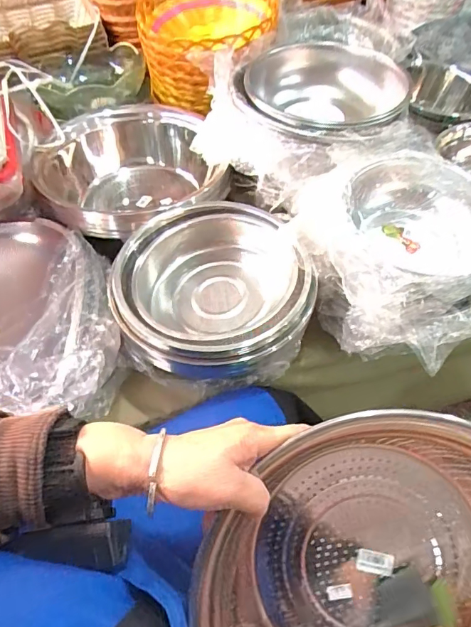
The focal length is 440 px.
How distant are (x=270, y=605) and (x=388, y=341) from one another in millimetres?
318

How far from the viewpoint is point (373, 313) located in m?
0.56

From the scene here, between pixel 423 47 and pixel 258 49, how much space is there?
0.43 meters

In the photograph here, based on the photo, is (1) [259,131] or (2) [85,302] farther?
(1) [259,131]

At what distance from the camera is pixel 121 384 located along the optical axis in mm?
631

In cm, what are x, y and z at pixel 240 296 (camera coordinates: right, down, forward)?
(0.8, -2.4, 63.1)

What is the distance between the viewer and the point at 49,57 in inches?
39.18

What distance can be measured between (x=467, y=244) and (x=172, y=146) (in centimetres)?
58.2

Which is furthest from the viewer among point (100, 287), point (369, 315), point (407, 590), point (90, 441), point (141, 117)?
point (141, 117)

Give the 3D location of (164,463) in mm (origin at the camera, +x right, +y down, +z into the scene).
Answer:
(-47, 100, 296)

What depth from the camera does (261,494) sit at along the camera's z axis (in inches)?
12.22

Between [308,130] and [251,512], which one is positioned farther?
[308,130]

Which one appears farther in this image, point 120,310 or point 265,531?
point 120,310

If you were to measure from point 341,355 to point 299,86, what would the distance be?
0.52 m

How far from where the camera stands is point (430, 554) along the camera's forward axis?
41.0cm

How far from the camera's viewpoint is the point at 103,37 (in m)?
1.02

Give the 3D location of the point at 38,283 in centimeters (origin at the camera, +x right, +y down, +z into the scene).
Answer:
(-28.4, -4.3, 63.9)

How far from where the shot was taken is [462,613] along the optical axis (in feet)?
1.32

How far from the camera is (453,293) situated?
56.0 centimetres

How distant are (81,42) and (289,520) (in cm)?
107.5

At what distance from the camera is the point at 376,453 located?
1.368 feet

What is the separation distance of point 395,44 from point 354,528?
107.6 cm

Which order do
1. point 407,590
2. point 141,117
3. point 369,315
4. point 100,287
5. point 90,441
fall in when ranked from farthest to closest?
point 141,117
point 100,287
point 369,315
point 407,590
point 90,441
